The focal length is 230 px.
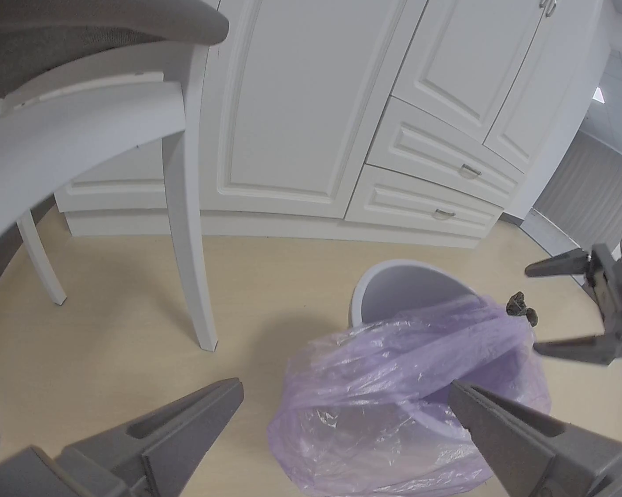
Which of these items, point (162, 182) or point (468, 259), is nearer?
point (162, 182)

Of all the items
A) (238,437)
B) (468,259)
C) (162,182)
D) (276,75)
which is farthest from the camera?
(468,259)

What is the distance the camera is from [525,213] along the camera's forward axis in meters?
1.810

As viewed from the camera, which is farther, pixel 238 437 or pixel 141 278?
pixel 141 278

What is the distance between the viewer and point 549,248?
165.1cm

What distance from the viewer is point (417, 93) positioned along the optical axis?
47.2 cm

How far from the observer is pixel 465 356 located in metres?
0.162

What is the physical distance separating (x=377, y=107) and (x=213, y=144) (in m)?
0.384

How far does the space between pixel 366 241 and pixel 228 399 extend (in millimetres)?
744

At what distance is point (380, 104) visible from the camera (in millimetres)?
484

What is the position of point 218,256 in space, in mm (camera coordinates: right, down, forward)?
(-237, 17, 570)

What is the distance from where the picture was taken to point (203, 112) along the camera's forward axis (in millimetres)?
425

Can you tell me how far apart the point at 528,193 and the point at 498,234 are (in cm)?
90.4

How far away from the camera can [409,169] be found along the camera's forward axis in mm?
611

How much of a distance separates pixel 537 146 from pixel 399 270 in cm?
99.0

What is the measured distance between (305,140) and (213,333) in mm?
447

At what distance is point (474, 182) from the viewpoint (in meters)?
0.688

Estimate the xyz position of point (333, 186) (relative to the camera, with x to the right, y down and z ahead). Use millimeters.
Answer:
(58, -169, 611)

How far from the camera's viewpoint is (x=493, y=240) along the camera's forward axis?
48.13 inches

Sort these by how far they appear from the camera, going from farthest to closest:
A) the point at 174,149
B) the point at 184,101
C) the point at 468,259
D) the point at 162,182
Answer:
the point at 468,259
the point at 162,182
the point at 174,149
the point at 184,101

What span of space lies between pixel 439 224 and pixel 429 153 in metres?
0.321

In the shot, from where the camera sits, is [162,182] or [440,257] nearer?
[162,182]

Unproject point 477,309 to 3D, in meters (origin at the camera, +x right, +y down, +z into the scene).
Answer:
(0.202, 0.072, 0.226)
